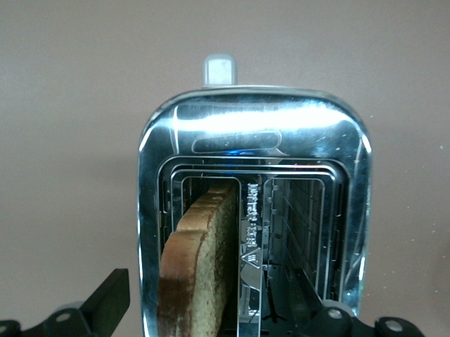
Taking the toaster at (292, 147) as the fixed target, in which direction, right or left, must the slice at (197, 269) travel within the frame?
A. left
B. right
B

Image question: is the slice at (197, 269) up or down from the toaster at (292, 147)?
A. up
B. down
B

